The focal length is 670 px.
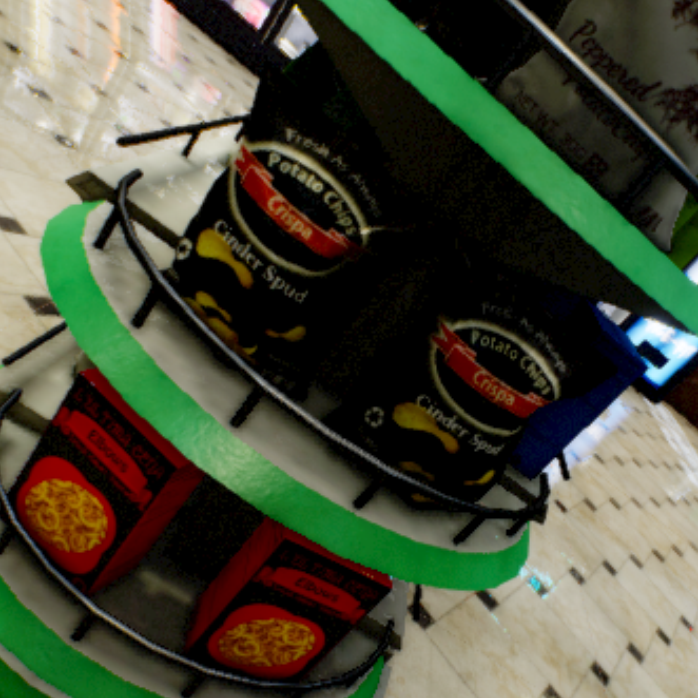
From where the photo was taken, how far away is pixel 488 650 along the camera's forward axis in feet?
7.39

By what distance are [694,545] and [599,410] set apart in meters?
4.08

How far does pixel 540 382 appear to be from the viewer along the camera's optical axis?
1.10 metres

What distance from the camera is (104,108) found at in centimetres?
411

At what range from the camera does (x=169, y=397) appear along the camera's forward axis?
107 centimetres

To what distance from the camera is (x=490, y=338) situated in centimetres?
108

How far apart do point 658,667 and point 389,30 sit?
313cm

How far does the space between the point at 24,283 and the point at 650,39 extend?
207 centimetres

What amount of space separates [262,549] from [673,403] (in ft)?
30.2

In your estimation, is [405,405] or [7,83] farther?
[7,83]

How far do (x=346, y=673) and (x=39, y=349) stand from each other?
3.85 ft

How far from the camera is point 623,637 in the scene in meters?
2.93

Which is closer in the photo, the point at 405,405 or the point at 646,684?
the point at 405,405

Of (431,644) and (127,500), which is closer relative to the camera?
(127,500)

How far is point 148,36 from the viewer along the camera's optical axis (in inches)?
237

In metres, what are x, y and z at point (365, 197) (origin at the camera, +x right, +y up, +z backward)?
(0.03, 0.23, -1.11)

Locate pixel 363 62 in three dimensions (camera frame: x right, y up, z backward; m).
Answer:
(0.03, 0.46, -1.19)

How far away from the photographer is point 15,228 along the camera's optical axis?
2.61 meters

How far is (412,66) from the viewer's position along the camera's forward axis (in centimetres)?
86

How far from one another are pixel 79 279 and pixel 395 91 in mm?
607

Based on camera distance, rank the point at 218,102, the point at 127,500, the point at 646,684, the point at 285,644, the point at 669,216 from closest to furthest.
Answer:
1. the point at 669,216
2. the point at 127,500
3. the point at 285,644
4. the point at 646,684
5. the point at 218,102

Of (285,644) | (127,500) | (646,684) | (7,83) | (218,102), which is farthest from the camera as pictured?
(218,102)

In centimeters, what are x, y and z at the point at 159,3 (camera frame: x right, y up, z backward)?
(-177, 329, -736)
